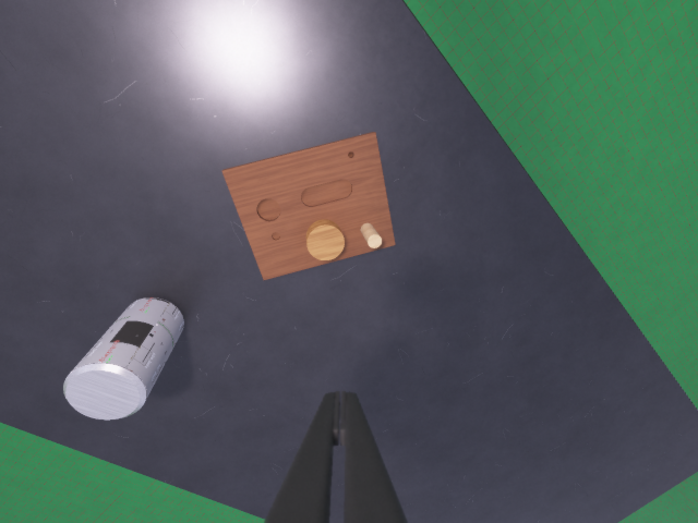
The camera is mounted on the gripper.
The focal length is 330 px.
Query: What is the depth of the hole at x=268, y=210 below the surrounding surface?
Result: about 0.6 cm
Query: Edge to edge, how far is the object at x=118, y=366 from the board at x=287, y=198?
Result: about 11.0 cm
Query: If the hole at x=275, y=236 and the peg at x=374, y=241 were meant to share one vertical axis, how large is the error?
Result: about 10.5 cm
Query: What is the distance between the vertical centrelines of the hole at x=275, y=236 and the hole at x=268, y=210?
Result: about 3.1 cm
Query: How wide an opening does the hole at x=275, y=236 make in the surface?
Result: about 0.9 cm
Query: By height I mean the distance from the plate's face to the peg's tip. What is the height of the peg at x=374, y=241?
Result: about 4.1 cm
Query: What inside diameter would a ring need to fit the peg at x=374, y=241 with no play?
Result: about 1.5 cm
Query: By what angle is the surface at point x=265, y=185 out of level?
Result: about 0 degrees
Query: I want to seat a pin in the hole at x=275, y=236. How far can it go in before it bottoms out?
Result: about 0.3 cm
